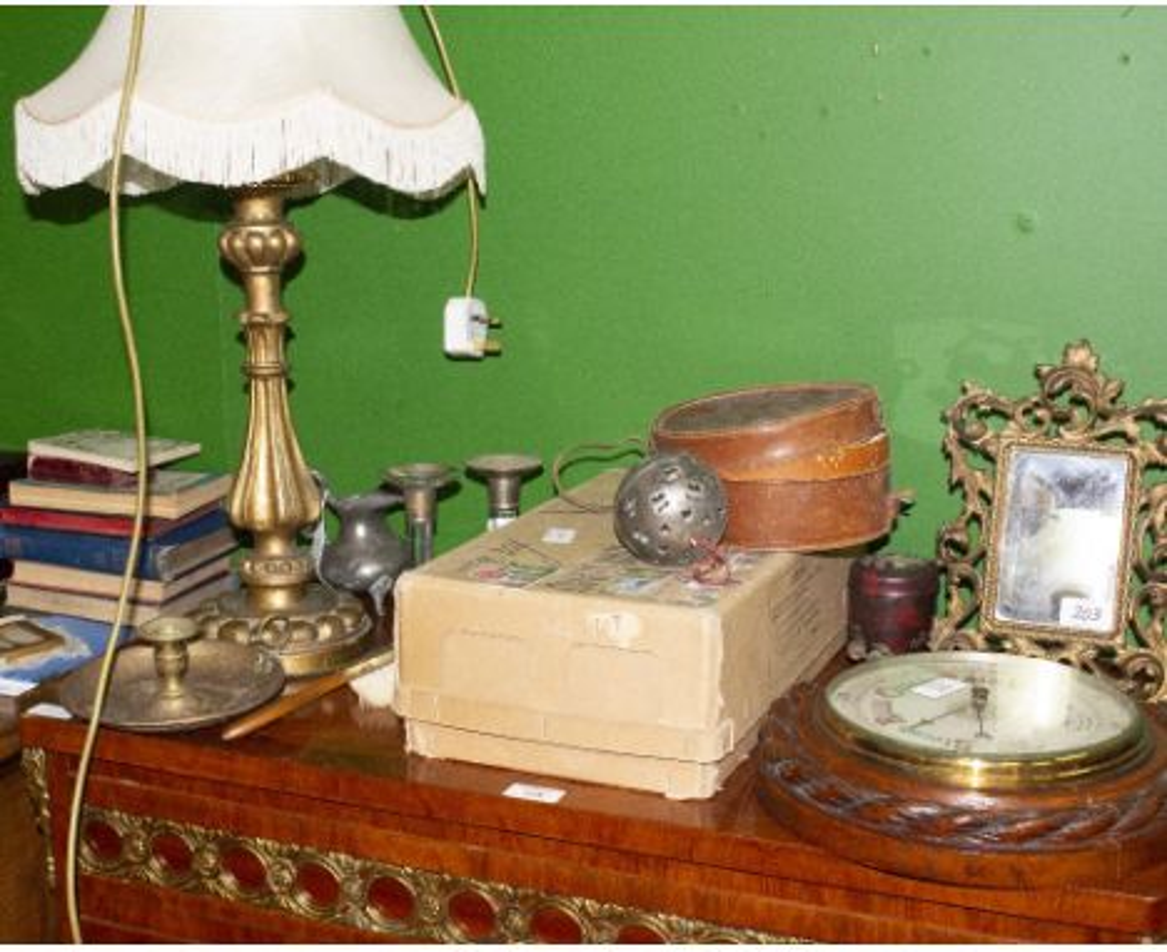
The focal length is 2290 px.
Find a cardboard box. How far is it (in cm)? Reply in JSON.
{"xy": [604, 651], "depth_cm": 165.7}
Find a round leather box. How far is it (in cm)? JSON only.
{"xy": [791, 462], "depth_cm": 177.0}
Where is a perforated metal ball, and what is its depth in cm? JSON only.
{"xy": [669, 509], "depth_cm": 171.6}
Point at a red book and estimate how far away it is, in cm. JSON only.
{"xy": [78, 472], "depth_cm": 214.1}
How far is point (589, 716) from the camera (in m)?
1.667
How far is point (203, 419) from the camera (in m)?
2.254
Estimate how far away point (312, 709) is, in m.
1.817
